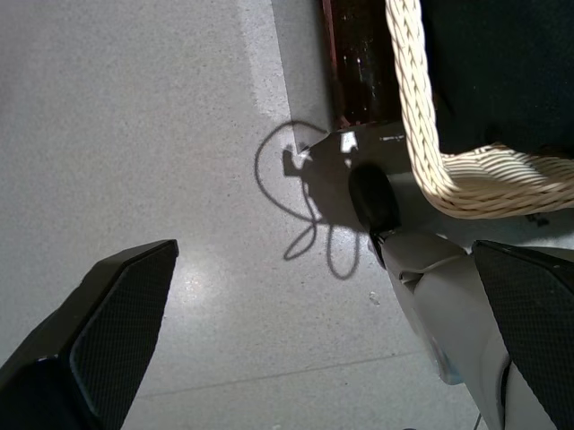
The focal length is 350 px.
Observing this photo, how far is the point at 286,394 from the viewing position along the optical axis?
644mm

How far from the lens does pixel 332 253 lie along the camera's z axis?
0.599 metres

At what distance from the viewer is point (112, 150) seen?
2.043ft

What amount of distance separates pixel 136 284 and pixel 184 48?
23.30 inches

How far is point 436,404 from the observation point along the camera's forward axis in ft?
1.994

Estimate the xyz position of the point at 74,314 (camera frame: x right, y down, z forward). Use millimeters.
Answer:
(-41, 19, 69)

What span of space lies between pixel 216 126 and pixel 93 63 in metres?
0.250

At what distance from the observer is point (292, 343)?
0.629 metres

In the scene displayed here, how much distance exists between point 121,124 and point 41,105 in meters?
0.162

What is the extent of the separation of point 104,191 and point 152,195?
0.095 m

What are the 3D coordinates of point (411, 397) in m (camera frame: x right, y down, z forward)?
(0.227, 0.317, 0.613)

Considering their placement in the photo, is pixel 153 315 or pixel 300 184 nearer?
pixel 153 315

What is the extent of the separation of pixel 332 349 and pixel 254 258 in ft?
0.704

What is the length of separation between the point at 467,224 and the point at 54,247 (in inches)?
29.56

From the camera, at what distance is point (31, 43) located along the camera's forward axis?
24.38 inches

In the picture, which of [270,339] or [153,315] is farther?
[270,339]

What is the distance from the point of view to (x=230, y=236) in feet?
2.014

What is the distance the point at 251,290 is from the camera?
0.625m

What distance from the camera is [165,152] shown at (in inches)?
23.92

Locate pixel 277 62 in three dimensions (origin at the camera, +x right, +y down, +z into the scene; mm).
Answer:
(-9, -251, 564)
